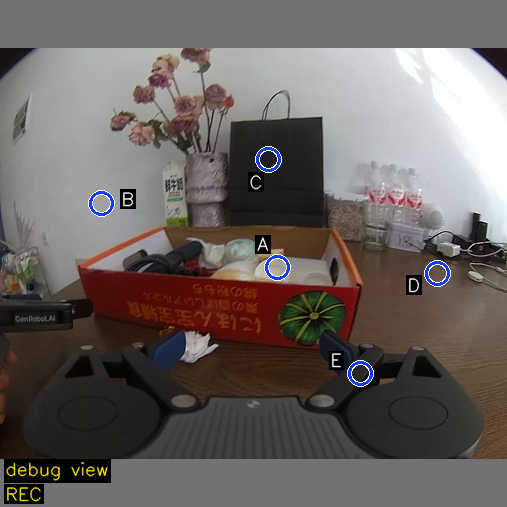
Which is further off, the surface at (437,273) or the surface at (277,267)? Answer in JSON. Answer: {"answer": "surface at (437,273)"}
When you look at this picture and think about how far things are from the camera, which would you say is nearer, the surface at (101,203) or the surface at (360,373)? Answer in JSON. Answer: {"answer": "surface at (360,373)"}
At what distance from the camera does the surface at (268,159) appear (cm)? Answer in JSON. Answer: {"answer_cm": 56.0}
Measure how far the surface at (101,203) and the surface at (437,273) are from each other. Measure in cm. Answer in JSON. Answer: {"answer_cm": 121.8}
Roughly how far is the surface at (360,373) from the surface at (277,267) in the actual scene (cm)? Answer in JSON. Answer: {"answer_cm": 21.6}
